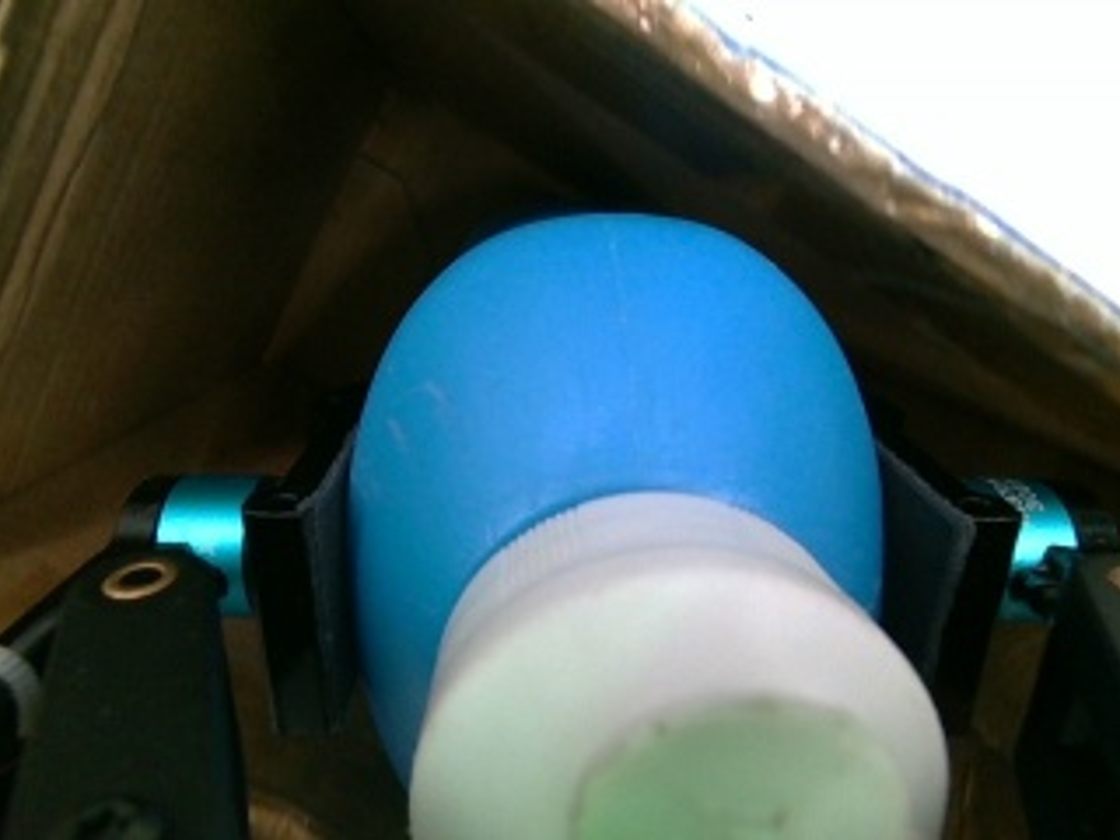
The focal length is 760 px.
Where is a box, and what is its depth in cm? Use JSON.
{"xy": [302, 134], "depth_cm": 16.4}
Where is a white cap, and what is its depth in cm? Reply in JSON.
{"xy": [680, 698], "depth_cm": 5.0}
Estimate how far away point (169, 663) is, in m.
0.061
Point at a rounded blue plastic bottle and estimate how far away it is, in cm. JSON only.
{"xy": [614, 481], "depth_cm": 7.3}
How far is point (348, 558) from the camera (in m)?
0.088
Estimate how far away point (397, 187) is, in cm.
21.9
